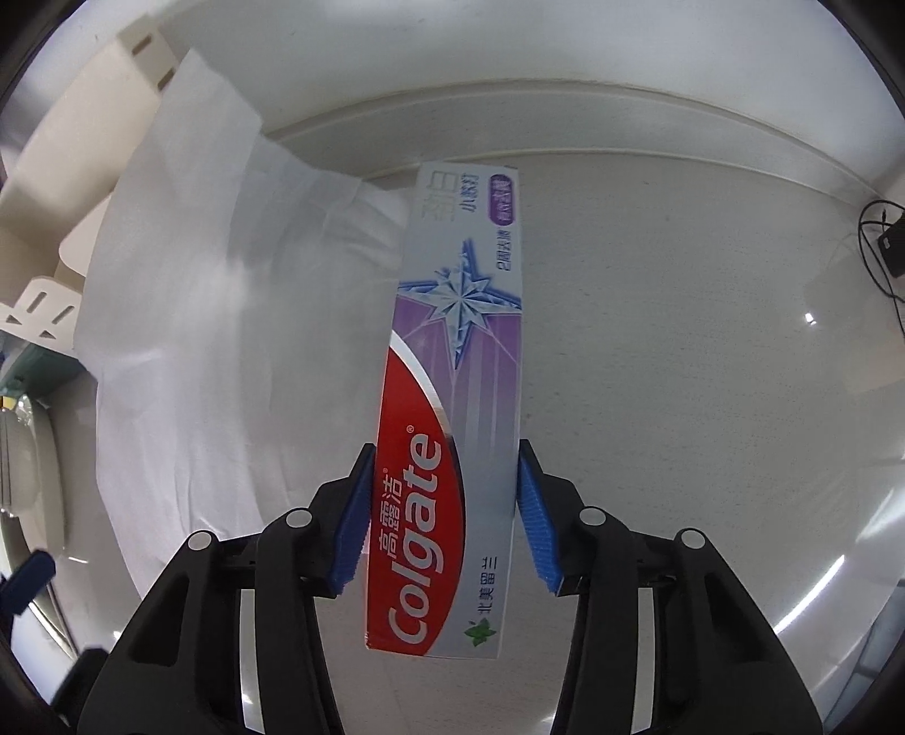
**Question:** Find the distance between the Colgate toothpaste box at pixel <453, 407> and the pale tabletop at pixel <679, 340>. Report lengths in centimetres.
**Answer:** Around 13.0 centimetres.

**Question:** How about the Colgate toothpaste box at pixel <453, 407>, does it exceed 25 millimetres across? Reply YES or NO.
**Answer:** YES

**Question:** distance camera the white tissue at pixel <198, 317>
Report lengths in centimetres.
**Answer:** It's roughly 17.2 centimetres from the lens.

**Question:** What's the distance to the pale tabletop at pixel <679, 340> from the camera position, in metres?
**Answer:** 0.154 metres, roughly.

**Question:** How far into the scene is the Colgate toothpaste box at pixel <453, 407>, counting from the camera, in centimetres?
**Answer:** 10.9 centimetres.

